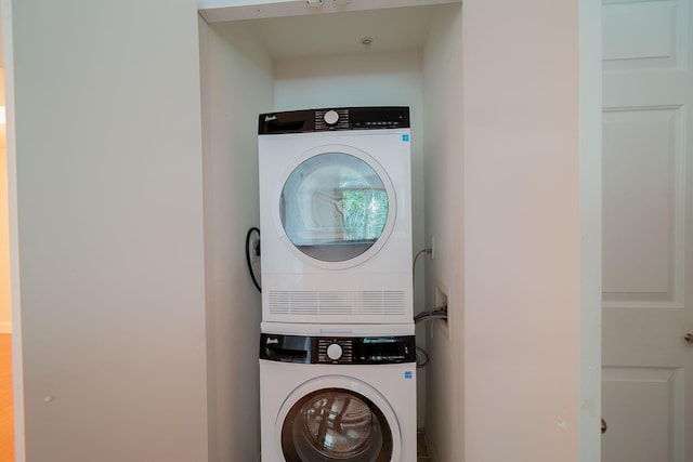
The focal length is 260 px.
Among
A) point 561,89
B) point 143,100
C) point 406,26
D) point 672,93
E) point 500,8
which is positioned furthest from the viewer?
point 406,26

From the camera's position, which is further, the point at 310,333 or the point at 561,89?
the point at 310,333

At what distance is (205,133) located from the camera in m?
1.11

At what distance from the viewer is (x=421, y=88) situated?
1805 mm

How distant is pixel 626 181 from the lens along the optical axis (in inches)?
48.4

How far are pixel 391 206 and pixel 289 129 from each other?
0.60 meters

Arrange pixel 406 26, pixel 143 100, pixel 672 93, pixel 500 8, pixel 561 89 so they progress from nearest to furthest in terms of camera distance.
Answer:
pixel 561 89, pixel 500 8, pixel 143 100, pixel 672 93, pixel 406 26

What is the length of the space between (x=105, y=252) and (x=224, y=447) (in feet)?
3.26

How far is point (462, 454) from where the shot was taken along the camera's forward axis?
101 centimetres

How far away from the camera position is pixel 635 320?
124 centimetres

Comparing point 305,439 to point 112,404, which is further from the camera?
point 305,439

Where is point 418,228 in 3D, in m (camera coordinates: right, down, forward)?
(0.50, -0.02, 1.84)

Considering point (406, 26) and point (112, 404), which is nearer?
point (112, 404)

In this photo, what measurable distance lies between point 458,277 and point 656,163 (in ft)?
3.62

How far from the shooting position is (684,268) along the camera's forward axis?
121cm

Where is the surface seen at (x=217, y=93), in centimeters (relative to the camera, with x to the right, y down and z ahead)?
(-59, -62, 120)

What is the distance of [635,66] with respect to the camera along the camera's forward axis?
121 cm

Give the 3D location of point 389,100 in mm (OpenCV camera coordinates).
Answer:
(295, -904, 1828)

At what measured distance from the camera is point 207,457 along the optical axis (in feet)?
3.52

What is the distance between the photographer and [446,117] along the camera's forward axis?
47.6 inches

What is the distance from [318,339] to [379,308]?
0.31m

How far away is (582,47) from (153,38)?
1372 millimetres

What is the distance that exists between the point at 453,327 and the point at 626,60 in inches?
57.4
